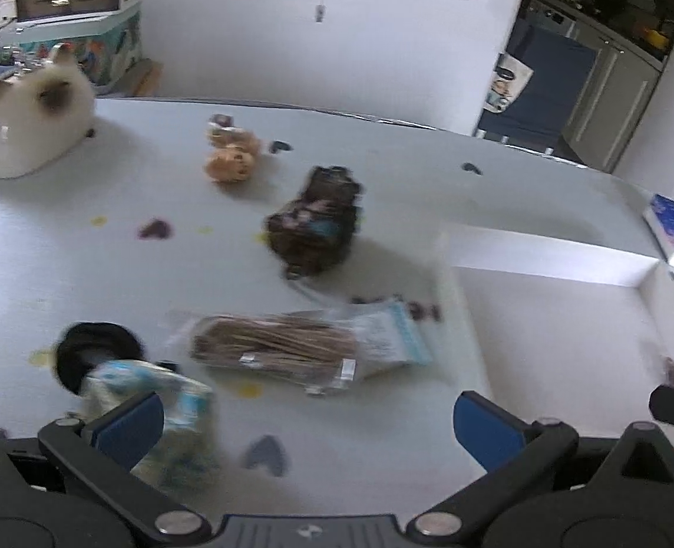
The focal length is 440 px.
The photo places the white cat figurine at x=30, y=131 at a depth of 378 mm.
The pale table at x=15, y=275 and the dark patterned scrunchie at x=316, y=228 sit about 271 mm from each other.
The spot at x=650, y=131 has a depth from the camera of 1687 mm.
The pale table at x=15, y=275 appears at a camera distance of 314 mm.
